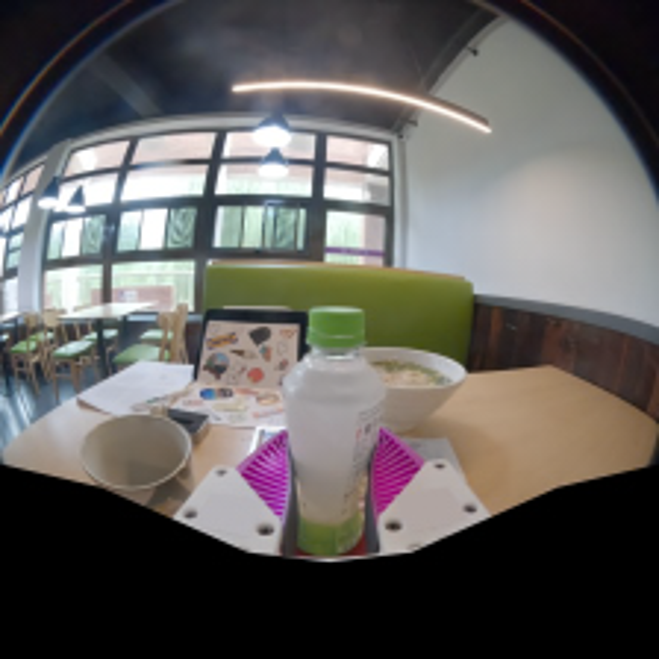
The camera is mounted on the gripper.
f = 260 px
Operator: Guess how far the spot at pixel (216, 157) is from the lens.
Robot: ~2439 millimeters.
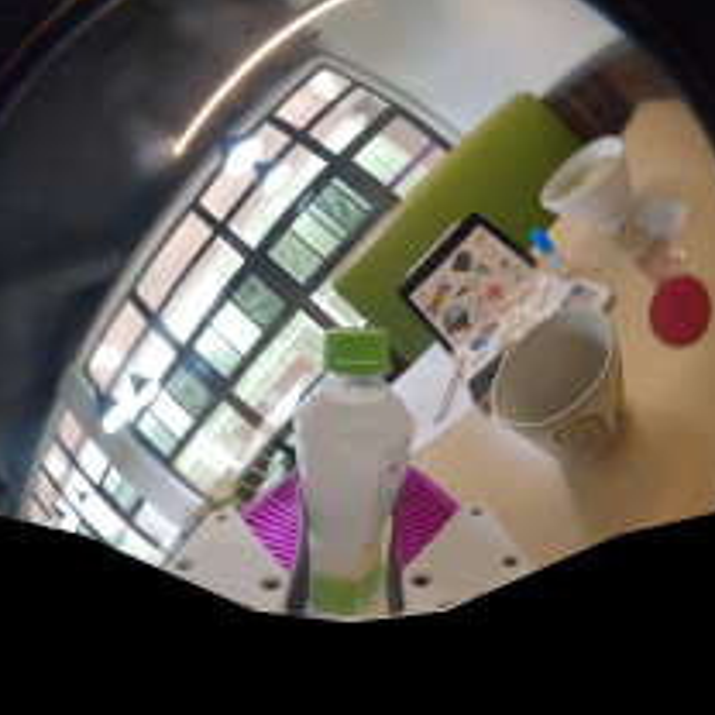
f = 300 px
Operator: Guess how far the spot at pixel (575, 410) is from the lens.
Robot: ~133 millimeters.
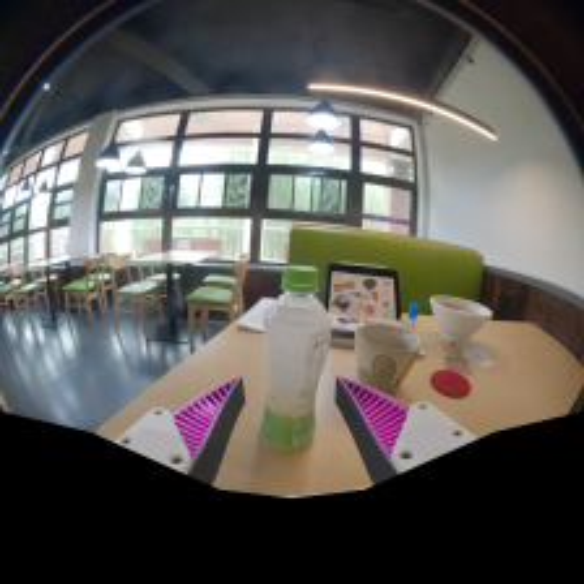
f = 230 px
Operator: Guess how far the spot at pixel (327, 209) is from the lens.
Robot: ~3025 millimeters.
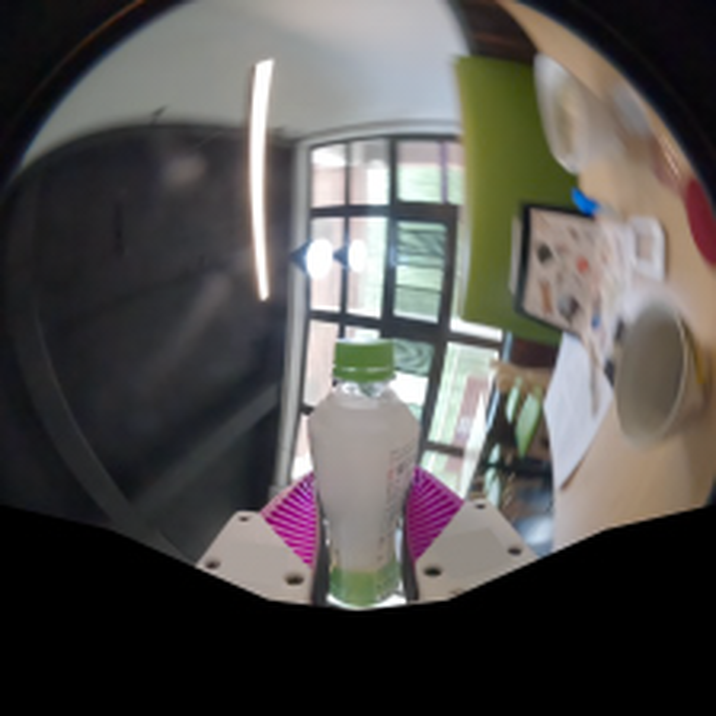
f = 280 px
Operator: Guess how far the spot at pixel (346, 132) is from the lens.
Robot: ~2450 millimeters.
